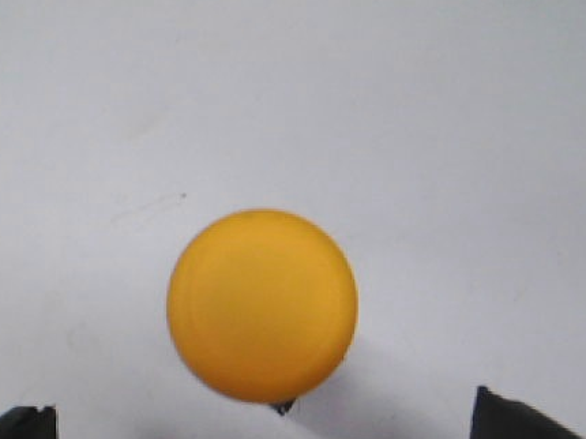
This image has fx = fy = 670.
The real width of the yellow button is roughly four centimetres.
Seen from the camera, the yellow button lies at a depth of thirteen centimetres.
